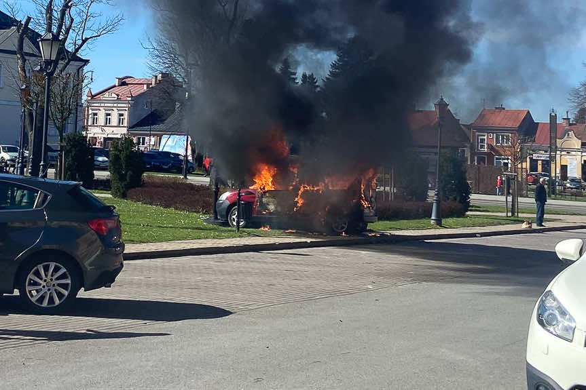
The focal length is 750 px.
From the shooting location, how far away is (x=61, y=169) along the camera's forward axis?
28.2 metres

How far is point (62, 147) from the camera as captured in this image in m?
27.5

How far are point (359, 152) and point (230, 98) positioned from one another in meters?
3.87

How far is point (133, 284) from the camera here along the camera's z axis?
1124cm

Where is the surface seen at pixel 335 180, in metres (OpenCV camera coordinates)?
(1.19, -0.42, 20.73)

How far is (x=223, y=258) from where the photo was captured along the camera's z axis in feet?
49.5

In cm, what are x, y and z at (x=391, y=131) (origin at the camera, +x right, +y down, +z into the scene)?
(275, -178, 2083)

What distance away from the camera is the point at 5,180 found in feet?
28.5

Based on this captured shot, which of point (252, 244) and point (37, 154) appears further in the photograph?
point (37, 154)

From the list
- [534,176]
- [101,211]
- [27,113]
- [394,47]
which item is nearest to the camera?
[101,211]

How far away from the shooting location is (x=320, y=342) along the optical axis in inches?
297

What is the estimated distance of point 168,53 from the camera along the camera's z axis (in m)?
27.2

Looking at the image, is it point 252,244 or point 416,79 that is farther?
point 416,79

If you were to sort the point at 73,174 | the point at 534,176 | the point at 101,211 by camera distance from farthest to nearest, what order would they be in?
the point at 534,176 → the point at 73,174 → the point at 101,211

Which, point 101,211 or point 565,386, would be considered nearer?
point 565,386

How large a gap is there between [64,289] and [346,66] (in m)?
13.8

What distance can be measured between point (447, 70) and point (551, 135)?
1646 inches

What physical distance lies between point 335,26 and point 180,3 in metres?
4.39

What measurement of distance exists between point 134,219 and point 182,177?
24276mm

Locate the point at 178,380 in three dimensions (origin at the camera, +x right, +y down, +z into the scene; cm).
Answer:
(-91, 148, 596)

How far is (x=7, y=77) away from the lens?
60.2 meters

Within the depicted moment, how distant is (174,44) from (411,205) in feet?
35.1

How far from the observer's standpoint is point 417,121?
72.7ft
